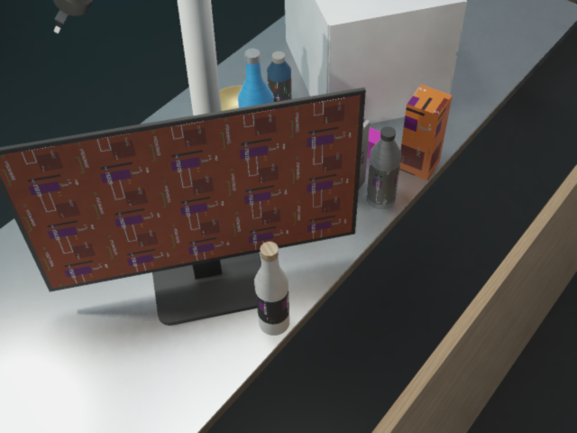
[request] Is the bottle seen at x=279, y=78 set back farther from the camera than the monitor seen at x=188, y=198? Yes or no?
[reply] Yes
[request] Please compare the box seen at x=424, y=131 and the spot at pixel x=456, y=300 and say which is nearer to the camera.
[reply] The box seen at x=424, y=131
[request] how far away is the monitor seen at x=188, y=198 from the bottle seen at x=279, y=78
[reply] 0.57 m
[request] When you look at this photo, can you tell me which of the two, the spot at pixel x=397, y=120 or the spot at pixel x=30, y=271, is positioned farther away from the camera that took it?
[reply] The spot at pixel x=397, y=120
